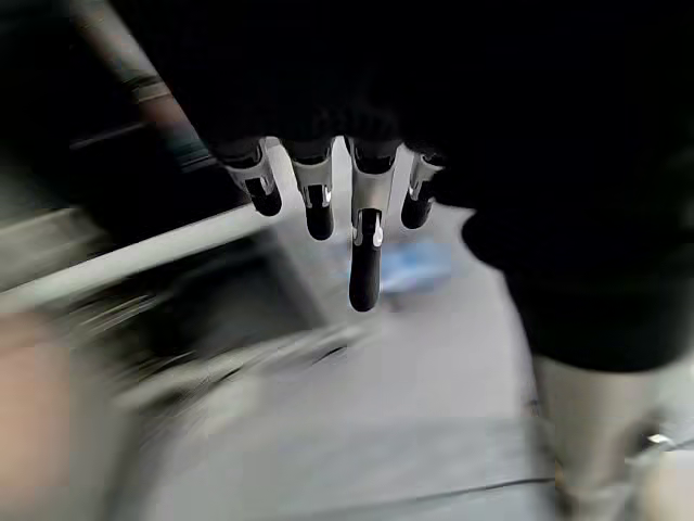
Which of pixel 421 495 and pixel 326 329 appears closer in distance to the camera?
pixel 421 495

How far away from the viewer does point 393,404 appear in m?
0.687

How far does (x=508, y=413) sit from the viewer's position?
61.7 centimetres

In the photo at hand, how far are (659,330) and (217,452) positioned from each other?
793mm

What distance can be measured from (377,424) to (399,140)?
0.675m

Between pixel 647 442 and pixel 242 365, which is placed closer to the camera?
pixel 647 442

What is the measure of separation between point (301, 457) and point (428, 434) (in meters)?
0.248

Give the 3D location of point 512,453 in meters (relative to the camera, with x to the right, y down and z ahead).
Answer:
(0.264, 0.287, 0.566)

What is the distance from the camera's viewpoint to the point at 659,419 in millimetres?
181

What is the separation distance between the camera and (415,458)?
602 mm

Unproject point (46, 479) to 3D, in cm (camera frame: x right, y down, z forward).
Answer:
(-55.8, 36.0, 60.8)

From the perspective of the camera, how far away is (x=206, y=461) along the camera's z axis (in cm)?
71.3

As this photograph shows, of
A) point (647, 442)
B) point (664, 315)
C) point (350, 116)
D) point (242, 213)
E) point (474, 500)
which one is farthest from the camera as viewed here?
point (242, 213)

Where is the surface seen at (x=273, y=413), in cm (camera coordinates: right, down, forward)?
(-17.8, 29.4, 75.4)

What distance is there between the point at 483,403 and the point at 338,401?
29.1cm

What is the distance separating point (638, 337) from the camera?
138 mm

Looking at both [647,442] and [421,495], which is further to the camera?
[421,495]

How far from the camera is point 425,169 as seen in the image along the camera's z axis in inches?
4.39

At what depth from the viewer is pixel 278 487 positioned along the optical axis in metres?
0.631

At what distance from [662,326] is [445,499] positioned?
531mm

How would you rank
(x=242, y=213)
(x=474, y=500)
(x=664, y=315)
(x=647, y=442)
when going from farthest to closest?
(x=242, y=213) > (x=474, y=500) > (x=647, y=442) > (x=664, y=315)

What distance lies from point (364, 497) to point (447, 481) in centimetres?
14.1

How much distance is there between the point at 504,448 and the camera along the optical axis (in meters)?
0.575
